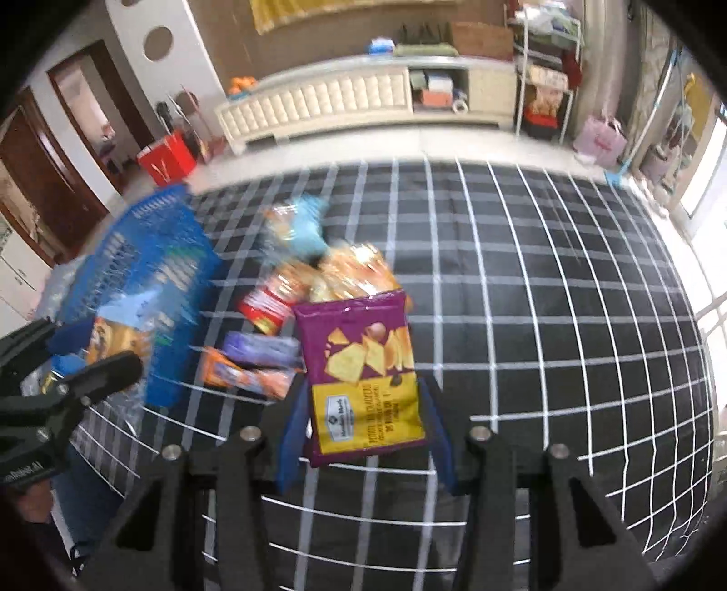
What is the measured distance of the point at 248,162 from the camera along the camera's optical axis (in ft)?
4.689

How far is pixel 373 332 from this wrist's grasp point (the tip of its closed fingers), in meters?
0.027

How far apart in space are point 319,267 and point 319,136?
4.859ft

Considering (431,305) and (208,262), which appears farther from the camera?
(208,262)

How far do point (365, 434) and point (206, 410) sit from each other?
232mm

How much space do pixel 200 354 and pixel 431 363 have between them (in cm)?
26.4

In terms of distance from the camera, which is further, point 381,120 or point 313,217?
point 381,120

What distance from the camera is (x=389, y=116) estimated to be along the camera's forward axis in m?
1.279

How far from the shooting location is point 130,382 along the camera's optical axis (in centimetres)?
9.6

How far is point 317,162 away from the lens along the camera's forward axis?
1252mm

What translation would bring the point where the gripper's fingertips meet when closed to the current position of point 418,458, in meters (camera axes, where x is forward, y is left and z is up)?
(0.078, -0.043, -0.089)

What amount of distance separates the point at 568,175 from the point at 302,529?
2.030 feet

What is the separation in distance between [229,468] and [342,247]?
299mm

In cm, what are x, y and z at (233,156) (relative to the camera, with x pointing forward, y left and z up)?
(153.9, 89.3, 103.4)

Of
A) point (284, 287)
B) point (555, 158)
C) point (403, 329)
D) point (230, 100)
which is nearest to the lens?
point (403, 329)

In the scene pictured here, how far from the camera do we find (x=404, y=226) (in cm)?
33.5

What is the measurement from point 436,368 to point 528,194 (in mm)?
298

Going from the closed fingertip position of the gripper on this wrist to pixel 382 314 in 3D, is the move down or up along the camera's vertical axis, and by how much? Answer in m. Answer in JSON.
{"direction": "up", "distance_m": 0.034}

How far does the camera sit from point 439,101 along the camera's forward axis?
1.163 meters

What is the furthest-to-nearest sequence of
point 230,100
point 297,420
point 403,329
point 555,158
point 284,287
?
point 230,100 → point 555,158 → point 284,287 → point 403,329 → point 297,420

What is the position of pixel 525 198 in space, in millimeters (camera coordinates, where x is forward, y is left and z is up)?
(332, -233, 159)

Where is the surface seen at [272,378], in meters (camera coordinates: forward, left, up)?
(0.238, 0.084, -0.063)

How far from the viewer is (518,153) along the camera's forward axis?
3.569 feet

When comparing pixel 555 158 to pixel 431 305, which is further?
pixel 555 158

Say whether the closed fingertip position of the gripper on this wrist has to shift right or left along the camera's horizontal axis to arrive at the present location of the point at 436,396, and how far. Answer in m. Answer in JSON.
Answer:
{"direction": "right", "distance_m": 0.026}

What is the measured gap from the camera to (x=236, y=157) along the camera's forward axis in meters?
1.523
